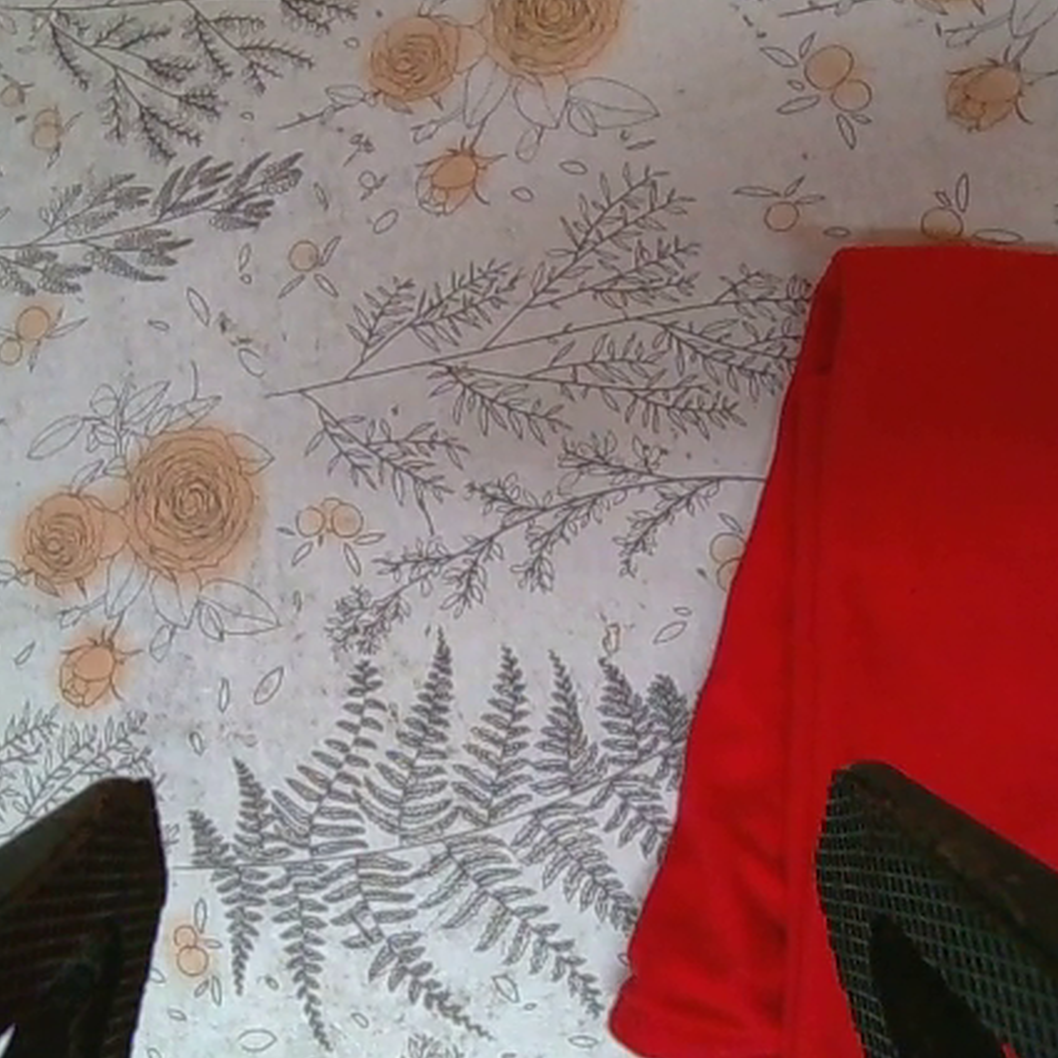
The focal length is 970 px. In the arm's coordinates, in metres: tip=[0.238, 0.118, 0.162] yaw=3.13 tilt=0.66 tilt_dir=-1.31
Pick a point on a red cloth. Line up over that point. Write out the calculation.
Red cloth: pixel (1001, 578)
Where the gripper would land: (615, 718)
Offset right in the image: about 0.088 m
Offset up in the image: about 0.030 m
Image right, in the arm's axes = (cos(yaw), sin(yaw)) = (cos(3.13), sin(3.13)) = (-1.000, 0.012)
Image up, in the arm's axes = (-sin(yaw), cos(yaw)) = (-0.012, -1.000)
Move = offset right * image right + offset up * image up = 0.088 * (-1.000, 0.012) + 0.030 * (-0.012, -1.000) = (-0.088, -0.029) m
Target = tip + move = (0.238, 0.118) + (-0.088, -0.029) = (0.150, 0.089) m
Length of the move = sqrt((-0.088)^2 + (-0.029)^2) = 0.093 m
Lined up before moving (within 0.02 m)? 0.093 >= 0.02, so no
